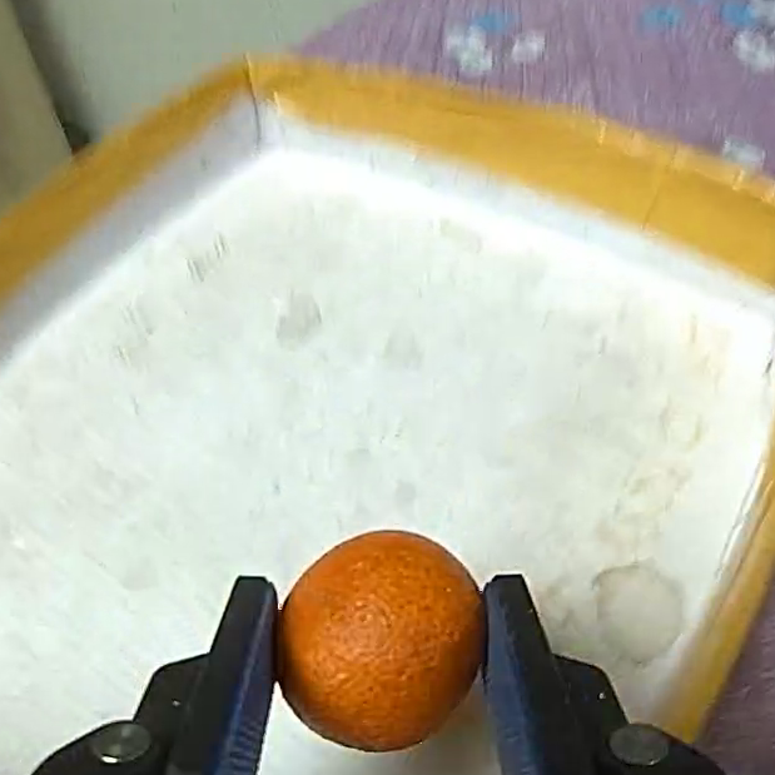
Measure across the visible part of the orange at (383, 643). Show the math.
Physical span ≈ 3.5 cm
Edge pixels: (383, 531), (383, 753)
Apparent span = 753 - 531 = 222 px
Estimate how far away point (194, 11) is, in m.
1.431
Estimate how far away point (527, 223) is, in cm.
23.4
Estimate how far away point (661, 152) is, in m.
0.202
